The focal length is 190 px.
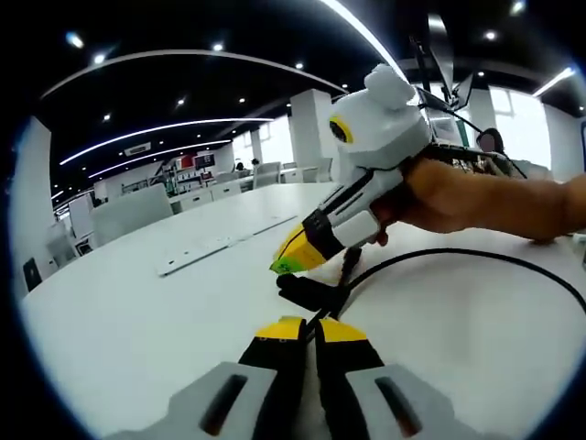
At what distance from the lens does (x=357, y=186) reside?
0.572 ft

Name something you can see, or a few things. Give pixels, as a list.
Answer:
- white desk [137,321]

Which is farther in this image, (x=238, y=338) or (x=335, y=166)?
(x=335, y=166)

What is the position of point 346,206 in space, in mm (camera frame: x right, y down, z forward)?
(31, -15, 149)

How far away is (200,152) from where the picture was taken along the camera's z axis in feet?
18.552

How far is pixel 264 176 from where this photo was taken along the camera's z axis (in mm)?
2504

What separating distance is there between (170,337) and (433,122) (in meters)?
0.851

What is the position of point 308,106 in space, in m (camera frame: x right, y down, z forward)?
(0.031, -2.697, 3.786)

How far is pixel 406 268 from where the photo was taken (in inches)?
7.04

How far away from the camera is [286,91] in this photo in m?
3.886

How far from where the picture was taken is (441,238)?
0.220 m

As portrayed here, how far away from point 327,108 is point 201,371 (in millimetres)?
4837

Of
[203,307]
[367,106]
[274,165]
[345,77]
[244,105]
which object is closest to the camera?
[367,106]

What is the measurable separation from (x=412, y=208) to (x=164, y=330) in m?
0.255

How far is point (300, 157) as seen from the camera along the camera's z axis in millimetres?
4416

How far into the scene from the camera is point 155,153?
4564 millimetres

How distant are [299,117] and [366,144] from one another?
4.626 metres

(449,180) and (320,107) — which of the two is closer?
(449,180)
